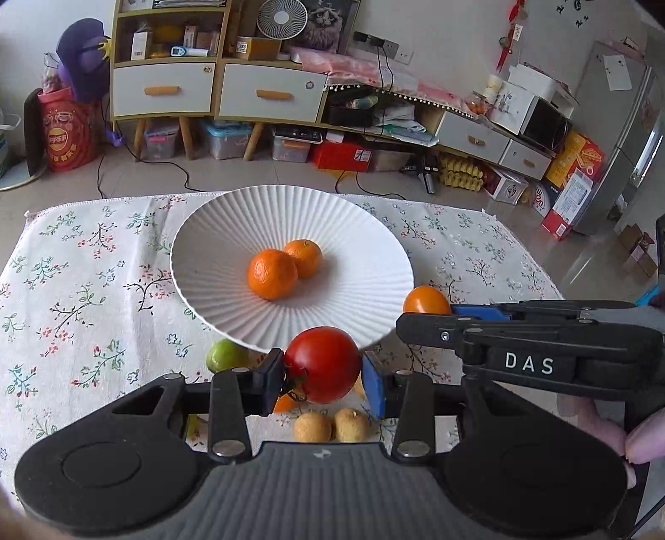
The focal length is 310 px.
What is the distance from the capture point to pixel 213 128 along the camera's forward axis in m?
1.02

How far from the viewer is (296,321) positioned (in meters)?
0.24

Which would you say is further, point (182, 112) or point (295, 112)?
point (295, 112)

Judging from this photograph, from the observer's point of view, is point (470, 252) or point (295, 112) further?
point (295, 112)

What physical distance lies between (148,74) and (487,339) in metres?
1.12

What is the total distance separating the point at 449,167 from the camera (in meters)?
1.42

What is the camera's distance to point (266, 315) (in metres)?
0.23

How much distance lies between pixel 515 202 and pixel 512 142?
41.9 centimetres

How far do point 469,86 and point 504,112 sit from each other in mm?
231

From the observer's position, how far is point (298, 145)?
1.16 m

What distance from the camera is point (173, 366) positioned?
0.20 metres

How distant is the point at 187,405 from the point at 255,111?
1100 mm

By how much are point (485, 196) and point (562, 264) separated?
580mm

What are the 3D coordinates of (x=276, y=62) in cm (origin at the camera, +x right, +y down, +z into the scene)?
(-18.1, -69.7, 87.0)

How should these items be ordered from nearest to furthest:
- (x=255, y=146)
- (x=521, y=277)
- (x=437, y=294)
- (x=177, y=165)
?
(x=437, y=294) < (x=521, y=277) < (x=177, y=165) < (x=255, y=146)

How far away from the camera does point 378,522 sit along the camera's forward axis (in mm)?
39

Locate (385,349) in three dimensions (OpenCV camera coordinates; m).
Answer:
(0.045, 0.068, 0.259)

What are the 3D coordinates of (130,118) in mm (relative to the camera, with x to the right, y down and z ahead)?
(-687, -534, 820)

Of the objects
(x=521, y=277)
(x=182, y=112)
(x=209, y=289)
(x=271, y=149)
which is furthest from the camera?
(x=271, y=149)

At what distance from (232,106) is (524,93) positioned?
55.12 inches

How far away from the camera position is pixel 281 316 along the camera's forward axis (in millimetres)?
240

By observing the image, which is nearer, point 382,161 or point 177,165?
point 177,165

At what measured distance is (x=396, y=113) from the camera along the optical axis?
116.8 cm
